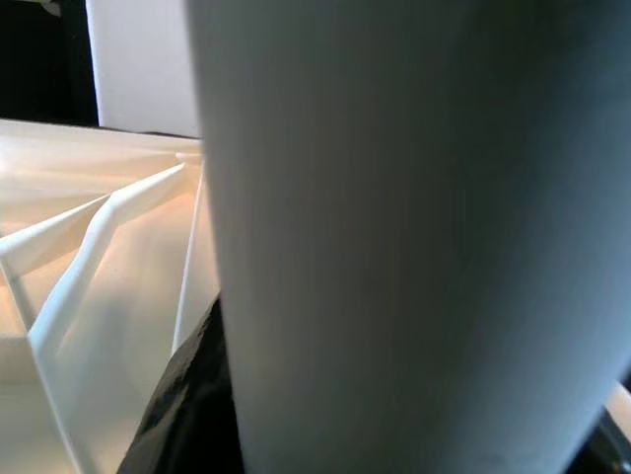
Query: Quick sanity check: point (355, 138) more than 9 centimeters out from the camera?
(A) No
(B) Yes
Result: A
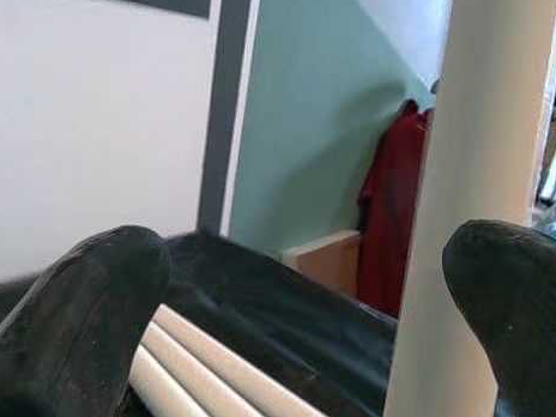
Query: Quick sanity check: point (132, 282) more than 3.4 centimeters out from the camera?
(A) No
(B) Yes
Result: B
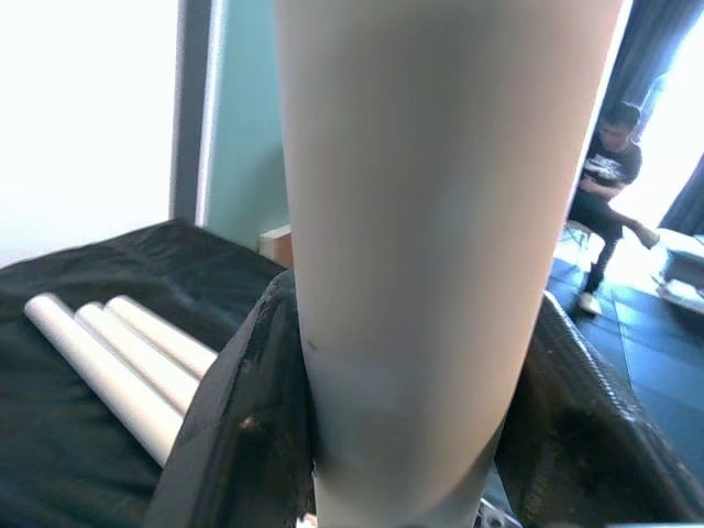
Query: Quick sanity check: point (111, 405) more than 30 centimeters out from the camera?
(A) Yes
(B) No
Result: A
